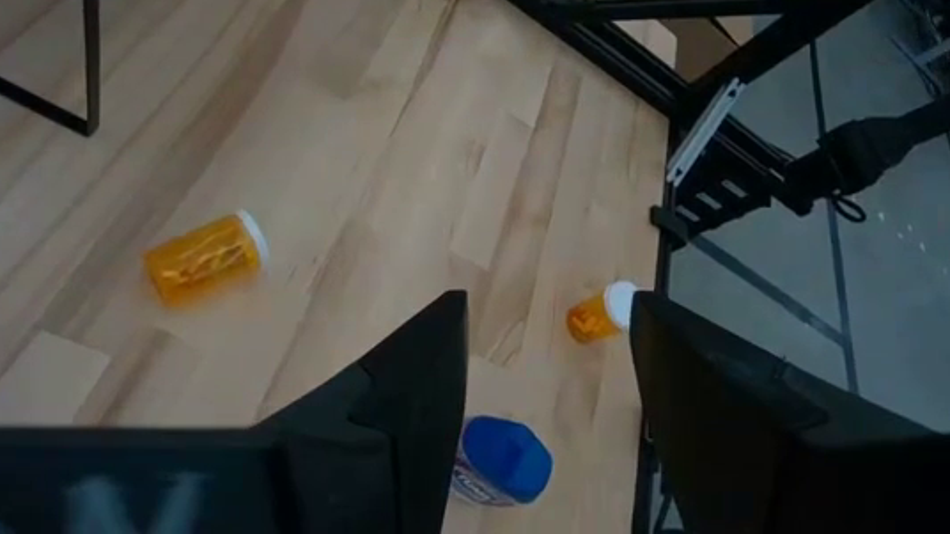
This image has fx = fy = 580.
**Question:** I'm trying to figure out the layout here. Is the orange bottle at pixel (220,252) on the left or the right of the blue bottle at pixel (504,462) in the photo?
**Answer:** Left

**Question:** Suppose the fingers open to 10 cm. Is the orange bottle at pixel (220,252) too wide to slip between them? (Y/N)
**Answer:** N

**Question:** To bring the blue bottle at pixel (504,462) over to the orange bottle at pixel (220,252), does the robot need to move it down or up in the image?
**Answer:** Up

